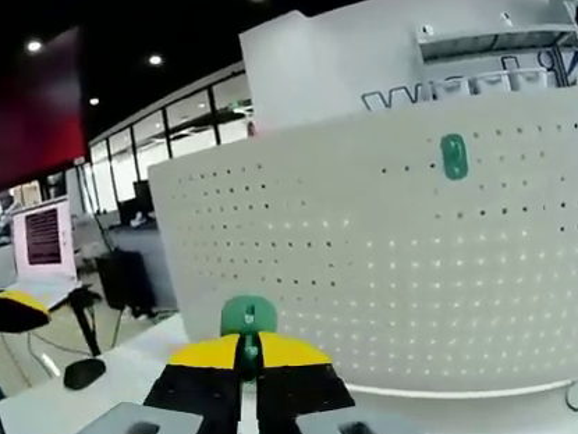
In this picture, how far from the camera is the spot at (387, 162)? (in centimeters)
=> 29.2
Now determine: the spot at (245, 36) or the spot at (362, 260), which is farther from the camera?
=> spot at (245, 36)
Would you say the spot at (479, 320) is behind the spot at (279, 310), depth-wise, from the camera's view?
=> No.
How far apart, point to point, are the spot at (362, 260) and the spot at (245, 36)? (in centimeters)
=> 305.7
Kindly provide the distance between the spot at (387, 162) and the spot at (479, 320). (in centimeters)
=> 21.6
